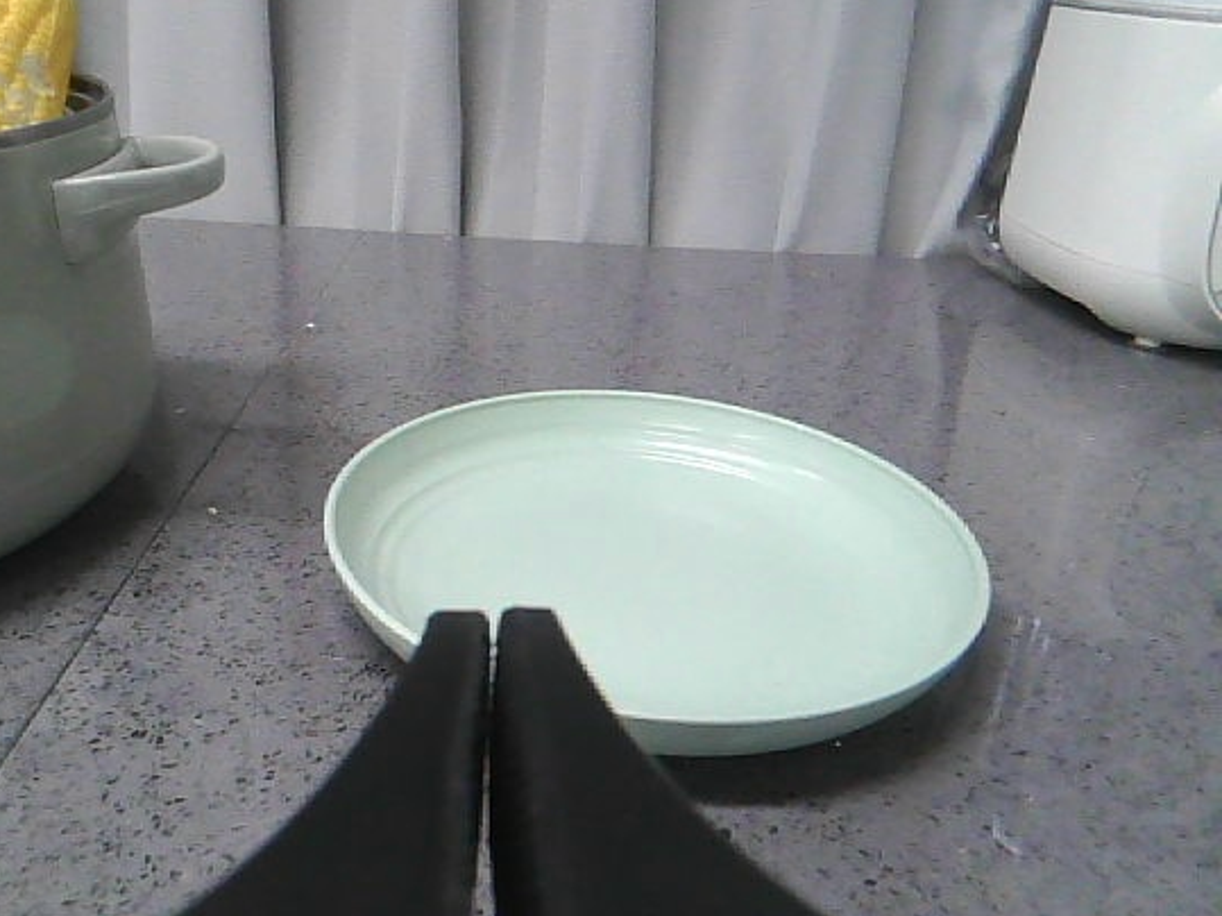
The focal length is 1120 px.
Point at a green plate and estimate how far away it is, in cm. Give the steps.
Position in the image: (681, 563)
Edge pixels: (361, 449), (948, 672)
Apparent size = sqrt((948 - 361)**2 + (672 - 449)**2) = 628 px
Real size ~ 19.5 cm
Depth = focal length * real size / apparent size = 1120 * 19.5 / 628 = 34.8 cm
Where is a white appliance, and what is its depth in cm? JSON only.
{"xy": [1134, 141], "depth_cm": 56.6}
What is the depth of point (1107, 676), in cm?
33.0
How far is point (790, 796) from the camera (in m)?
0.28
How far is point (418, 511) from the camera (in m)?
0.38
